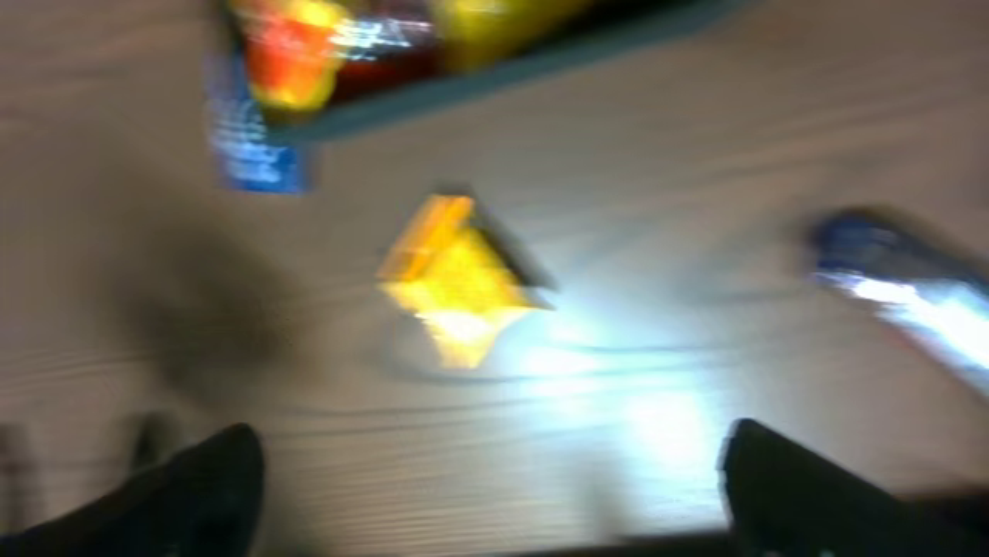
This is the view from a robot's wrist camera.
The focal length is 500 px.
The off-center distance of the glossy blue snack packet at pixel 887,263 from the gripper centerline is 17.9 cm right.
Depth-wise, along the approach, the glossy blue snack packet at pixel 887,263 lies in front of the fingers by 13.7 cm.
